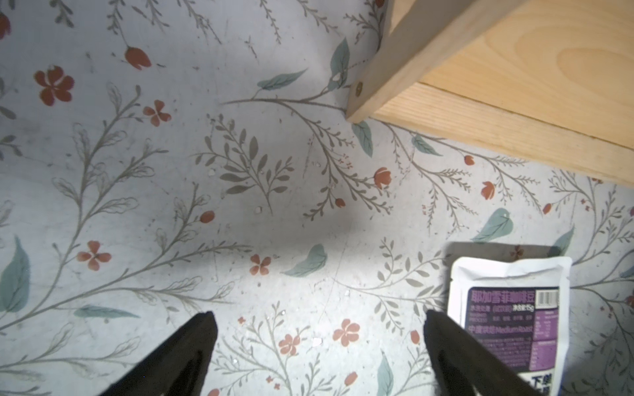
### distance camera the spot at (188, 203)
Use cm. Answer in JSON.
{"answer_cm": 12.0}

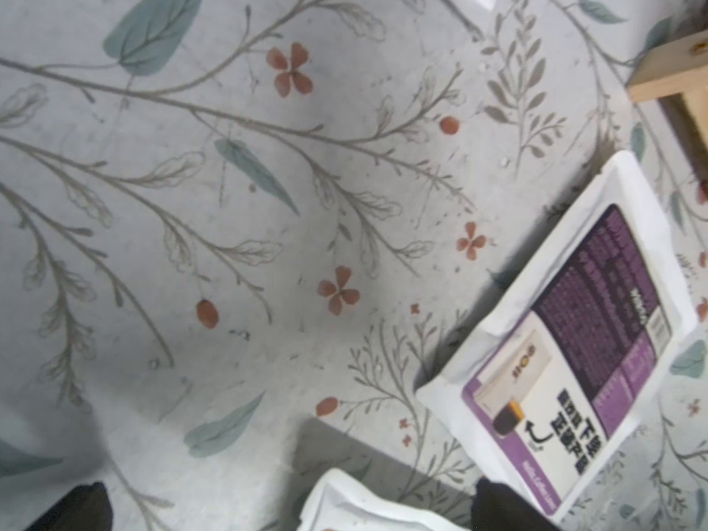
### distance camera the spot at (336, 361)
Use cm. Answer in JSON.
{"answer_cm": 12.6}

